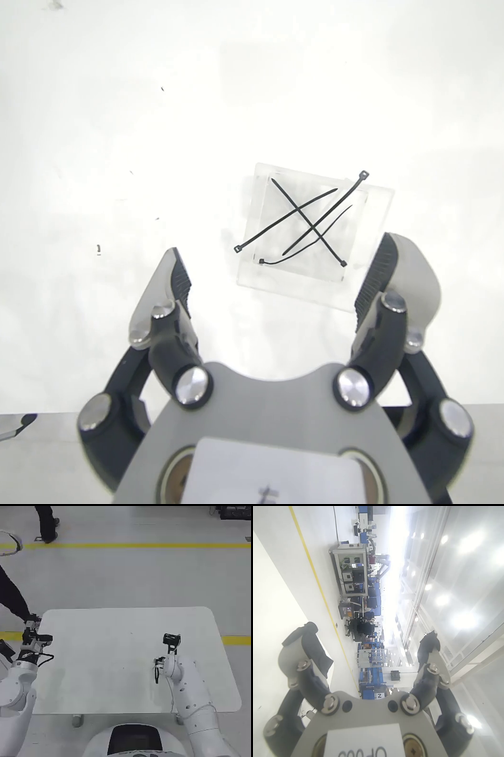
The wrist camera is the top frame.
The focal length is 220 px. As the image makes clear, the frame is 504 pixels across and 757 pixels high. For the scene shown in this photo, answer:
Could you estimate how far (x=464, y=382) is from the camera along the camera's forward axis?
19.9 centimetres

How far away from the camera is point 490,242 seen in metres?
0.156

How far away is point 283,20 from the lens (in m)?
0.143

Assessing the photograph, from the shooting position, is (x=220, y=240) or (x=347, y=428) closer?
(x=347, y=428)

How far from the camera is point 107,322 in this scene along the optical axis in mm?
277

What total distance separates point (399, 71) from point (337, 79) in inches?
1.76

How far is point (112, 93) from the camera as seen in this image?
7.54 inches

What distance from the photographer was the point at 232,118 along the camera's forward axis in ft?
0.569

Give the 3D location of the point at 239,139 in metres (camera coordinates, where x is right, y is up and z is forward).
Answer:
(-0.010, 0.097, 0.178)

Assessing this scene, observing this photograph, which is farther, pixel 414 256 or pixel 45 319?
pixel 45 319

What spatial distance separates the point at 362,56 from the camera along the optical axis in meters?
0.138

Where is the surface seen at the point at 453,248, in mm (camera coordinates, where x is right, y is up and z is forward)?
(174, 3, 164)

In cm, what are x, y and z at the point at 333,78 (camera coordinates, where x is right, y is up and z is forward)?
(6.3, 13.3, 14.6)

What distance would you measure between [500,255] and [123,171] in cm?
34.5

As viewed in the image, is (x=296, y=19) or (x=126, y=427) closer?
(x=126, y=427)

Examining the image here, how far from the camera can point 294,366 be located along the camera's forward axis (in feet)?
0.785

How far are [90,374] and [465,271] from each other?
1.427 feet

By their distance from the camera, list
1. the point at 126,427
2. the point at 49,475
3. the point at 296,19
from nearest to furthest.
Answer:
the point at 126,427 → the point at 296,19 → the point at 49,475

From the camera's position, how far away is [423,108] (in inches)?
5.45

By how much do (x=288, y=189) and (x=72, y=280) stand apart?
0.261m

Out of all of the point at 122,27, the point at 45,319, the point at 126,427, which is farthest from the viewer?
the point at 45,319

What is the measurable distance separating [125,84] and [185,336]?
0.718 feet

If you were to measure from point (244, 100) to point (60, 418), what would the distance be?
1794 millimetres
